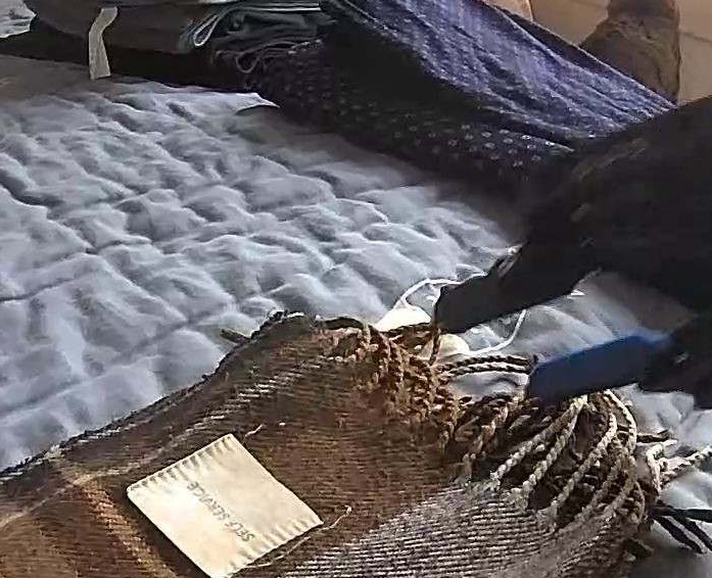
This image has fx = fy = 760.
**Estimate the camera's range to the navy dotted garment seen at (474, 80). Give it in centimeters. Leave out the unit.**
55.6

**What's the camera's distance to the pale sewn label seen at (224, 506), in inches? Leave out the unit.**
9.1

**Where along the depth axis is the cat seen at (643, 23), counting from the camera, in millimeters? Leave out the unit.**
1265

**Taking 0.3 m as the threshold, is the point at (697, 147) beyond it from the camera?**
No.

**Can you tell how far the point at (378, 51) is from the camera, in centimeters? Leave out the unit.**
57.9

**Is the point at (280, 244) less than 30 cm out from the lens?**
No.

